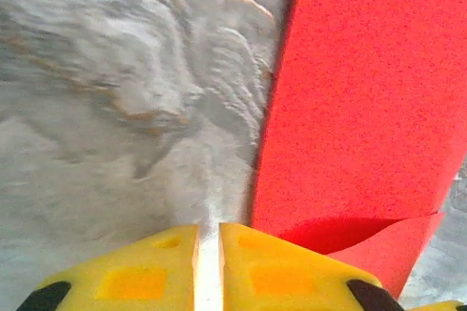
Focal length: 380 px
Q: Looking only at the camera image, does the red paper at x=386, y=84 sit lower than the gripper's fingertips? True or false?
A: False.
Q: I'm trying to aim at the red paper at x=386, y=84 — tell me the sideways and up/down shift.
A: 50mm right and 31mm up.
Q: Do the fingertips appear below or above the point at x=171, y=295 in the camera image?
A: Above.
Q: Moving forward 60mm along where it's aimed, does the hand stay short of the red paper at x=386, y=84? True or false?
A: False.
